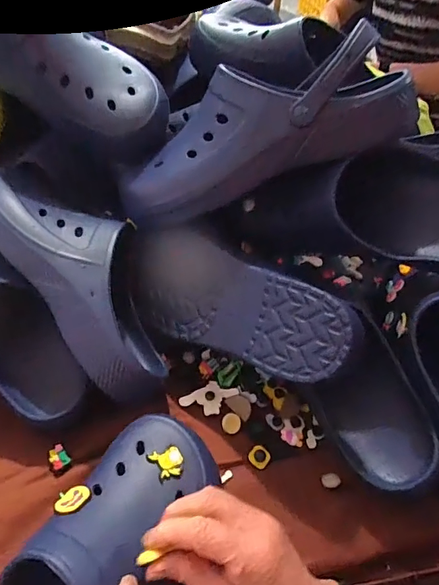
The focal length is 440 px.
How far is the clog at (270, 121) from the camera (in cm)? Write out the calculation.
Edge pixels: (121, 193), (410, 79)
Real span ≈ 29.7 cm
Apparent span = √((410 - 121)² + (193 - 79)²) = 311 px
Distance from the camera = focal length × real span / apparent span = 440 × 29.7 / 311 = 42.0 cm
